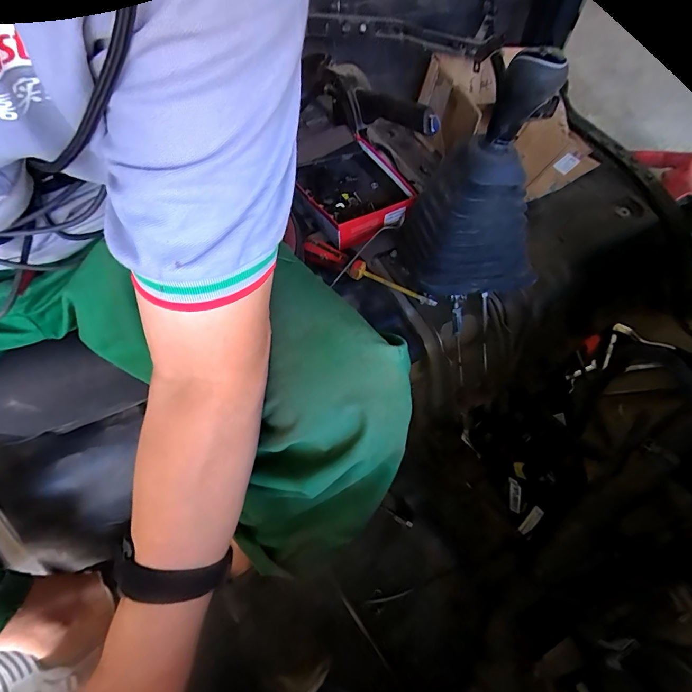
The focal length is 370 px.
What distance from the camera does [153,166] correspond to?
0.16 m

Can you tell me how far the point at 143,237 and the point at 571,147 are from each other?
3.317 ft

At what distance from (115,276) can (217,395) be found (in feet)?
0.63

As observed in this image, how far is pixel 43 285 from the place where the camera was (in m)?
0.34

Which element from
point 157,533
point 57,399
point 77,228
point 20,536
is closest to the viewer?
point 157,533

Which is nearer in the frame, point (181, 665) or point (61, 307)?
point (181, 665)

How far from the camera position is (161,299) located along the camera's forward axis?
0.20 meters

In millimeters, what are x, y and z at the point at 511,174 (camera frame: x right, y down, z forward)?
(188, -194, 422)

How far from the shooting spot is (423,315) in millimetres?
545

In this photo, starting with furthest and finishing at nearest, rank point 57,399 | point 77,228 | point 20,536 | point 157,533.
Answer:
point 20,536, point 57,399, point 77,228, point 157,533

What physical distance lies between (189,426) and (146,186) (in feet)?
0.45

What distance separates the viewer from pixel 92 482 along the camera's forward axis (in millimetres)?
488

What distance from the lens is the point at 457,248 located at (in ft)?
1.46

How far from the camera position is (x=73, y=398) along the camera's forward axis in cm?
40.2

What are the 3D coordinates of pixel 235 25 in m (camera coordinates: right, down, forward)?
(-0.041, -0.120, 0.139)

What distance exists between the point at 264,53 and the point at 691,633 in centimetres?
38.9

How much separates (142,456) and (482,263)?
0.41 m

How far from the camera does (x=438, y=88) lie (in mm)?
805

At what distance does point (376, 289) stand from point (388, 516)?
1.216 feet

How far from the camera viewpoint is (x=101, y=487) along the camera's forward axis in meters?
0.49

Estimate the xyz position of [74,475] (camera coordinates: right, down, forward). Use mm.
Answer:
(-351, 167, 480)

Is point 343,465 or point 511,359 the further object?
point 511,359

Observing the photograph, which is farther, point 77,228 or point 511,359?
point 511,359
